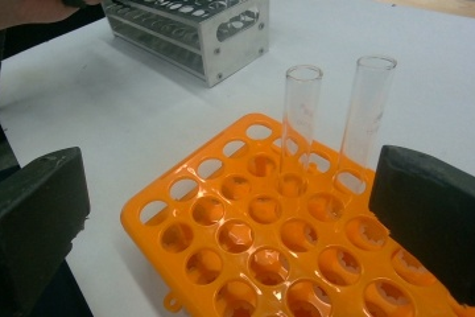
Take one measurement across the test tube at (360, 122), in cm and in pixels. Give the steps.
True span ≈ 1.4 cm
Edge pixels: (348, 119), (378, 127)
Span in the image = √((378 - 348)² + (127 - 119)²) = 31 px
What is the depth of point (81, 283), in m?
0.195
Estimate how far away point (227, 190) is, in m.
0.173
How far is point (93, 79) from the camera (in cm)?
38.5
